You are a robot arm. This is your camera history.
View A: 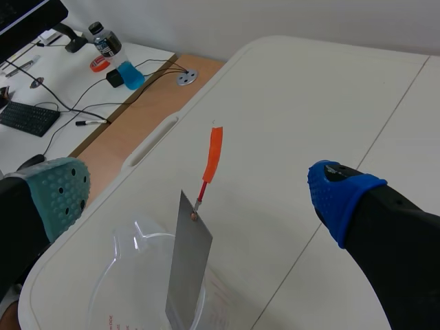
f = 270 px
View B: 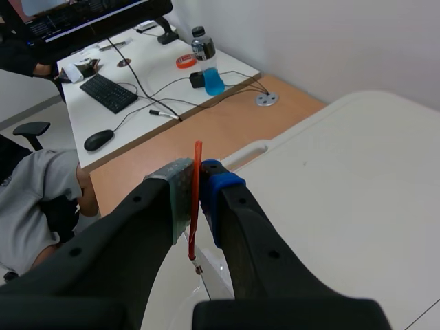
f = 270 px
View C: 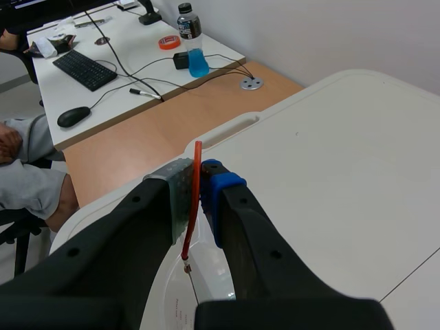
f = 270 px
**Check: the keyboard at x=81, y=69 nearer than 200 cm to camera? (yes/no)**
yes

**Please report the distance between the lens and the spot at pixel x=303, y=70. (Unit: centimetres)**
about 78.9 cm

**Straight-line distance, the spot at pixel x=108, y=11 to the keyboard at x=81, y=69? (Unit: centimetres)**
about 71.6 cm

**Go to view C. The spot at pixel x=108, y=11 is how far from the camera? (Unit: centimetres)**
about 155.9 cm

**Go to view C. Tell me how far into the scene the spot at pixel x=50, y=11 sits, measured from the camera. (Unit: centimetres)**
about 100.8 cm

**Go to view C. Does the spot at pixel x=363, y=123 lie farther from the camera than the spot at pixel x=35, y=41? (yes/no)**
no

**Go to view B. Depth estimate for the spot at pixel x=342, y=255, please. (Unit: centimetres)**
about 28.6 cm

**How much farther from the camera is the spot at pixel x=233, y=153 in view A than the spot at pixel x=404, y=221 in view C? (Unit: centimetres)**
8.0 cm

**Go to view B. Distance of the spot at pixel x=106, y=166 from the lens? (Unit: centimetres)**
about 83.4 cm

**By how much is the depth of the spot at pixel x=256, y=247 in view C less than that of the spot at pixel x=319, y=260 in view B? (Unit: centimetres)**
22.1 cm

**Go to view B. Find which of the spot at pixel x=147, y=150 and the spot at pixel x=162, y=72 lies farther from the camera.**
the spot at pixel x=162, y=72

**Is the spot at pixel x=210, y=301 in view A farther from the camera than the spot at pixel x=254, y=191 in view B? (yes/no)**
no

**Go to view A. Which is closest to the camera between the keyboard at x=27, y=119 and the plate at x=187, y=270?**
the plate

